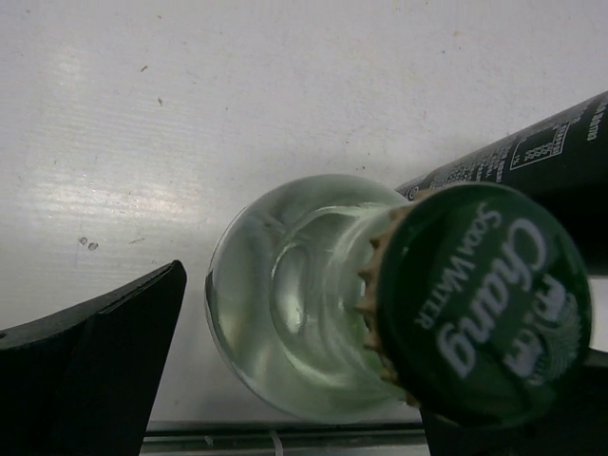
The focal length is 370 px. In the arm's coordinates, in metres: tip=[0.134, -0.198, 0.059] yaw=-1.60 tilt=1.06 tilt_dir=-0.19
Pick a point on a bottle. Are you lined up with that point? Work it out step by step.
Bottle: pixel (554, 161)
Going straight down, the gripper lands at: (287, 274)
Offset right in the picture ~ 0.061 m
Offset up in the picture ~ 0.032 m
Picture right, in the arm's axes = (cos(yaw), sin(yaw)) = (cos(-1.60), sin(-1.60)) = (-0.029, -1.000)
Picture up, in the arm's axes = (-sin(yaw), cos(yaw)) = (1.000, -0.029)
Move = offset right * picture right + offset up * picture up = 0.061 * (-0.029, -1.000) + 0.032 * (1.000, -0.029) = (0.030, -0.062) m
Target = tip + move = (0.134, -0.198) + (0.030, -0.062) = (0.164, -0.260) m
Length of the move = sqrt(0.030**2 + (-0.062)**2) = 0.069 m
Lined up (within 0.02 m)? 0.069 >= 0.02, so no
